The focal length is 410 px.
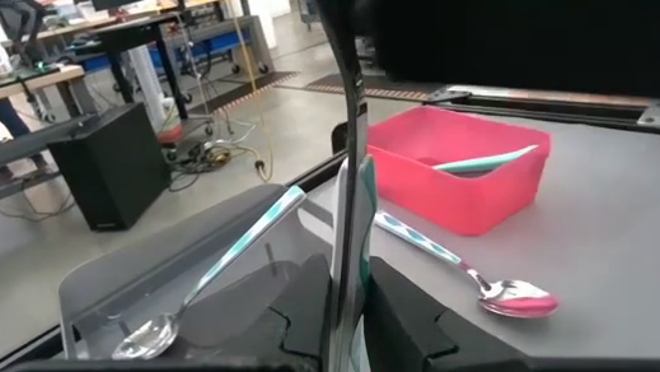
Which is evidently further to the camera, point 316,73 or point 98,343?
point 316,73

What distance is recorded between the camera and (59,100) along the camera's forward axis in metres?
2.977

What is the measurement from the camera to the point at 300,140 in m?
3.060

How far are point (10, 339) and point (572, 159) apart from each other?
2.088m

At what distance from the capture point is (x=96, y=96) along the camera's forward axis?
9.078 feet

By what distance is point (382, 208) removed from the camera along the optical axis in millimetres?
465

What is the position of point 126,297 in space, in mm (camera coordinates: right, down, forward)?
(-175, 96, 340)

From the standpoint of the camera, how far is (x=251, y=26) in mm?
4867

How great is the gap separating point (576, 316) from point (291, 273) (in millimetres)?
230

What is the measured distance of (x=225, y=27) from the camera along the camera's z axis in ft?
13.645

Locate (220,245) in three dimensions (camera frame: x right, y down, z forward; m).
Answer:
(-0.102, 0.055, 0.375)

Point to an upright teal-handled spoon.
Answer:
[364,217]

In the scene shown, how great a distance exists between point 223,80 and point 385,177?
4.503 metres

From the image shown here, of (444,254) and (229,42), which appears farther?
(229,42)

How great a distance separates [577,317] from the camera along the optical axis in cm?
29.4

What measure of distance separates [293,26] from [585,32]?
19.731 feet

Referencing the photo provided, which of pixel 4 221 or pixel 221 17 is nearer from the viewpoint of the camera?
pixel 4 221

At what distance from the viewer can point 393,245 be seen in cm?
40.3
